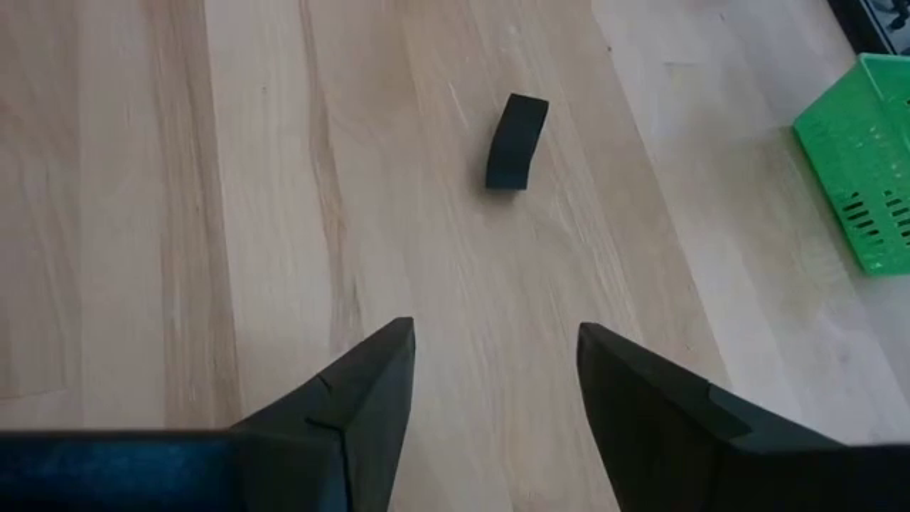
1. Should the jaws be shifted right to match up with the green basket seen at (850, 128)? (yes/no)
Yes.
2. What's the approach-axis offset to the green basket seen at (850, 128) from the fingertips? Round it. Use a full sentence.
Along the gripper's pointing direction, the green basket seen at (850, 128) lies ahead of the fingertips by 9 in.
